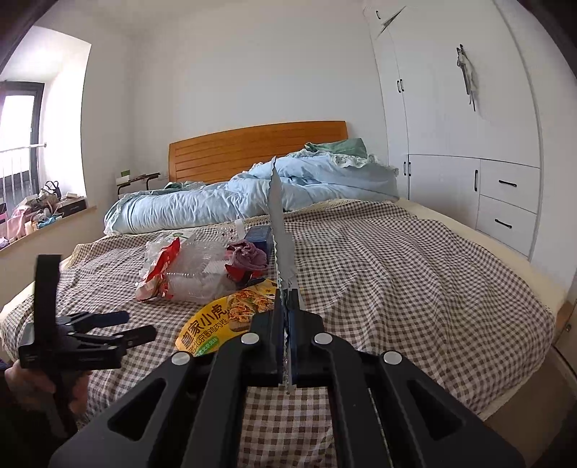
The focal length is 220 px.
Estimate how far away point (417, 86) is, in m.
1.163
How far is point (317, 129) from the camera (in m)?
1.881
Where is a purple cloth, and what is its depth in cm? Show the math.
Position in the image: (247, 257)
Edge pixels: (234, 252), (266, 259)
Size in pixels = sqrt((266 - 234)**2 + (259 - 252)**2) = 33 px
Real size ~ 7.2 cm
Depth = focal length * real size / size in pixels = 220 * 7.2 / 33 = 48.0 cm
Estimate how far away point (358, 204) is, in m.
0.785
